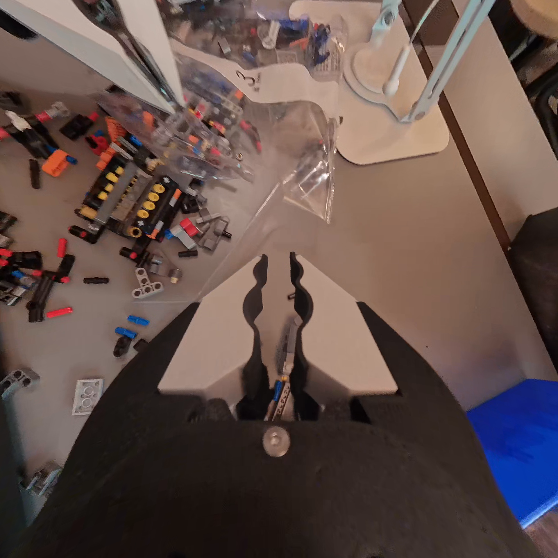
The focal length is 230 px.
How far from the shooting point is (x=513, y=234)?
0.305m

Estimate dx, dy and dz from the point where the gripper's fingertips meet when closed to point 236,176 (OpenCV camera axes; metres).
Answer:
(-0.043, -0.088, 0.084)

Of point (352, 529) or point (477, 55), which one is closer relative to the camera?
point (352, 529)

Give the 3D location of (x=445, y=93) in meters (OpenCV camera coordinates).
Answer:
(0.231, -0.256, 0.324)

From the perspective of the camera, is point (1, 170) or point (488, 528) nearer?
point (488, 528)

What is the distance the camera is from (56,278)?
180 mm

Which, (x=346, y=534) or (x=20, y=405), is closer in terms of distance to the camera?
(x=346, y=534)

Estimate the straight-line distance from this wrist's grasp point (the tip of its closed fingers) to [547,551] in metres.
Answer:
0.281

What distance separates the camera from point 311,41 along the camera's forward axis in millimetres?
263

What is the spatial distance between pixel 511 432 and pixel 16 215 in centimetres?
43.9

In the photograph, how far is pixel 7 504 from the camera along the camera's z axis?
14.7 centimetres

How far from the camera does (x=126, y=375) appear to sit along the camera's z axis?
66mm

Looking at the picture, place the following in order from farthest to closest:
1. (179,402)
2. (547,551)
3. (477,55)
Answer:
(477,55)
(547,551)
(179,402)

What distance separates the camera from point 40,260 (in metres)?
0.184

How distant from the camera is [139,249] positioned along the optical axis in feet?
0.645

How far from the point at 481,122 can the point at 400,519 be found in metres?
0.471

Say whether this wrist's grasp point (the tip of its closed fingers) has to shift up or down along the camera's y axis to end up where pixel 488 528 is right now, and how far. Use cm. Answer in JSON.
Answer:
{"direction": "down", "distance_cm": 5.6}

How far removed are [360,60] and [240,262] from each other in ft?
0.958

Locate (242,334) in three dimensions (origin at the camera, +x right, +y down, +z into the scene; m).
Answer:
(-0.012, 0.019, 0.080)

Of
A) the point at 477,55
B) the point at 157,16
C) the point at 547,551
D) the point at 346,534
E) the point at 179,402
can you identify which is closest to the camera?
the point at 346,534

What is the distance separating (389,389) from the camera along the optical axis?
6.4 cm

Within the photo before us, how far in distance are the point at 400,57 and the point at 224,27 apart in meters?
0.206

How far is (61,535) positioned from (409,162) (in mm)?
368

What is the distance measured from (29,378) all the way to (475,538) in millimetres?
253

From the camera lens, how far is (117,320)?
19.1 centimetres

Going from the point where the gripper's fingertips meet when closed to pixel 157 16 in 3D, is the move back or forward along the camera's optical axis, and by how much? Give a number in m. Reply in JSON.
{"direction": "back", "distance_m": 0.057}

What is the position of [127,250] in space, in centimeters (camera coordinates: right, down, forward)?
(-11.7, -2.2, 18.0)
